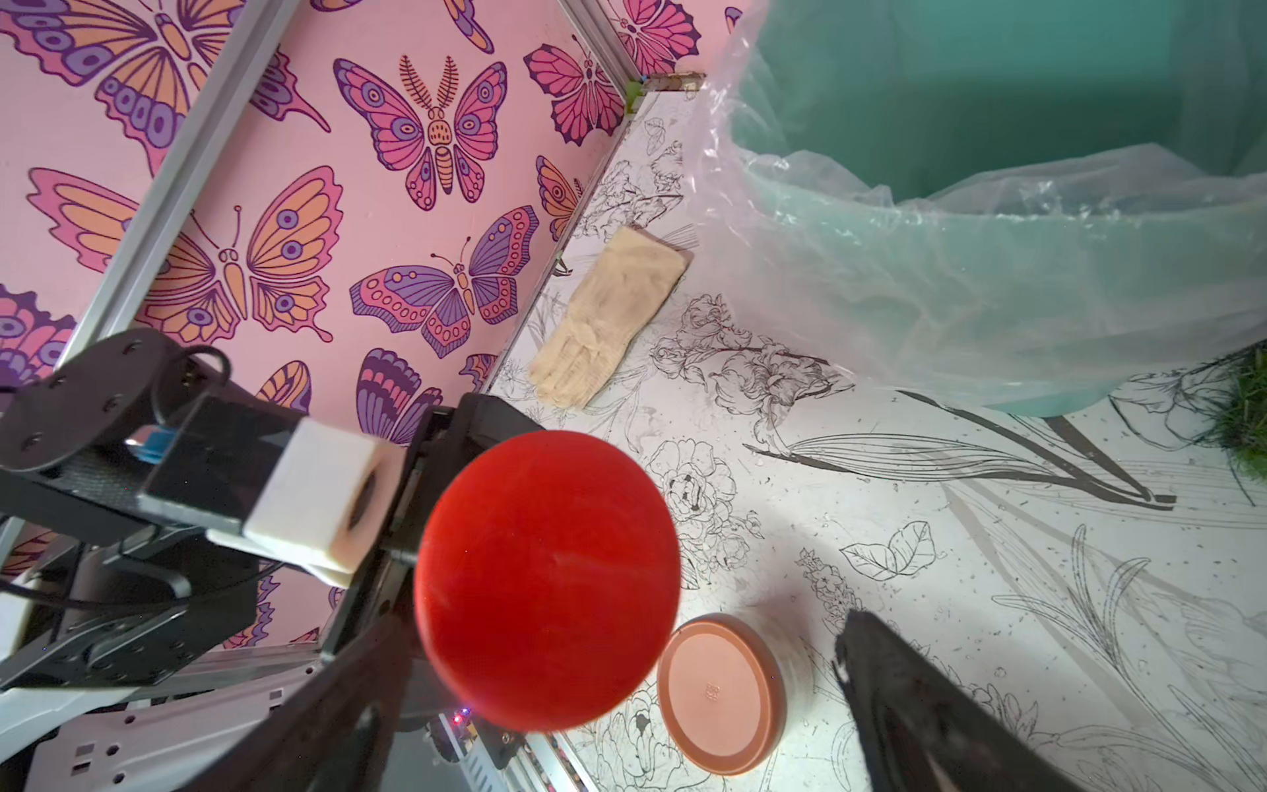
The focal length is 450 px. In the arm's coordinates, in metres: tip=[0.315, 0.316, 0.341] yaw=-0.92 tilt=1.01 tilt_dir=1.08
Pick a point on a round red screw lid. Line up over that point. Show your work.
Round red screw lid: at (550, 583)
Going straight down, the gripper lands at: (643, 640)
Offset right in the picture: about -0.014 m
Offset up in the picture: about 0.011 m
Picture right, in the arm's axes = (cos(yaw), sin(yaw)) = (cos(-0.92), sin(-0.92)) = (0.606, -0.796)
Picture up, in the arm's axes = (-sin(yaw), cos(yaw)) = (0.796, 0.606)
Move = offset right * picture right + offset up * picture up = -0.014 * (0.606, -0.796) + 0.011 * (0.796, 0.606) = (0.000, 0.018) m
New position = tip + move = (0.315, 0.316) + (0.000, 0.018) = (0.315, 0.334) m
Length of the move = sqrt(0.000^2 + 0.018^2) = 0.018 m
Lined up before the move (within 0.02 m)? 0.018 < 0.02, so yes
